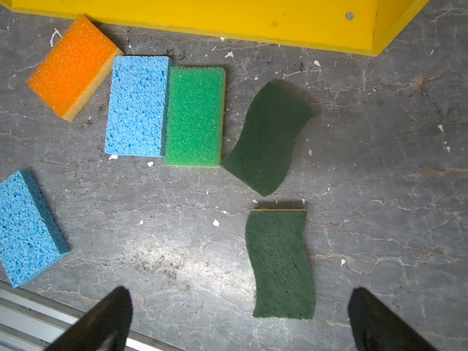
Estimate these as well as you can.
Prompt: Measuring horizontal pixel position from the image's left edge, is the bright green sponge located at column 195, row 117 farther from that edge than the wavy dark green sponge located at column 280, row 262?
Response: no

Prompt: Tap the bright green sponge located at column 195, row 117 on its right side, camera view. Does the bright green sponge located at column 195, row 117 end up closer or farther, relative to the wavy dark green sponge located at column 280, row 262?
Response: farther

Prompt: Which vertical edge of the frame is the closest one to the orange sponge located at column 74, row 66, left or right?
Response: left

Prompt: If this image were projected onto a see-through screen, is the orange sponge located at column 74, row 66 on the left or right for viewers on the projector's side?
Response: left

